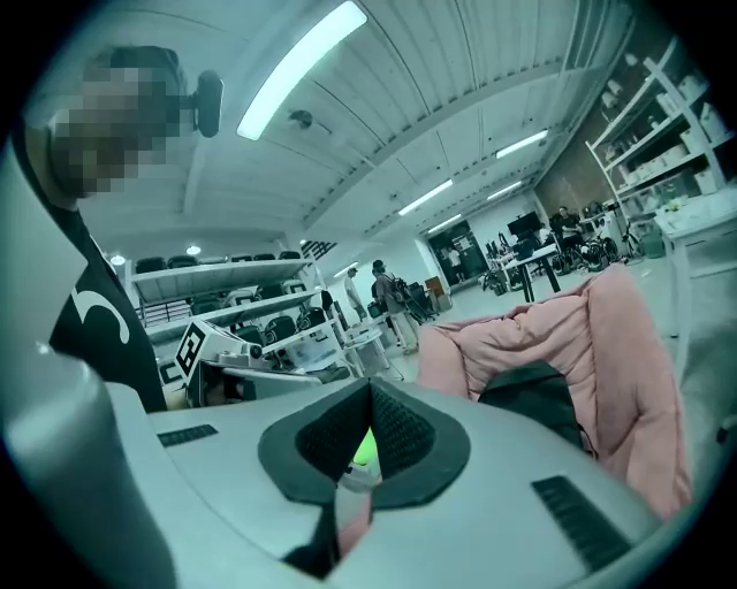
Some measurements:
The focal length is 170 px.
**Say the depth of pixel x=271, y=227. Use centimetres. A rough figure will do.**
255 centimetres or so.

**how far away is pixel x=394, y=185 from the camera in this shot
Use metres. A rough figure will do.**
Around 3.06 metres.

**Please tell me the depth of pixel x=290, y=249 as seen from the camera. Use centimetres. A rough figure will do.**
272 centimetres or so.

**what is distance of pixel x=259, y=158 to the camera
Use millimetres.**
The camera is 1476 millimetres from pixel x=259, y=158.

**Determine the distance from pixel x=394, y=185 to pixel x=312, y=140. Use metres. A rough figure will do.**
~1.90 metres

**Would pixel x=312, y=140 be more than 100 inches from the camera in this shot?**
No

